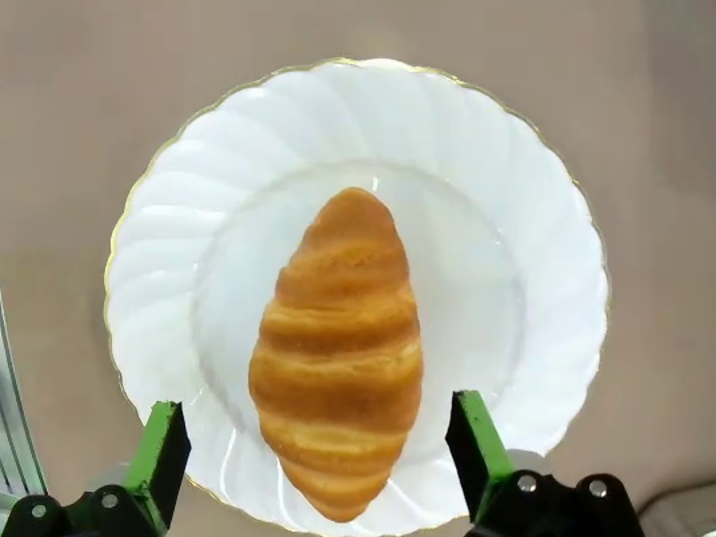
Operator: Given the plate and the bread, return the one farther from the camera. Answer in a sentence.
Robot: Checking the plate against the bread, the farther from the camera turns out to be the plate.
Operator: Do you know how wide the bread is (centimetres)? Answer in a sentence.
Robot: The estimated width of the bread is 6.3 cm.
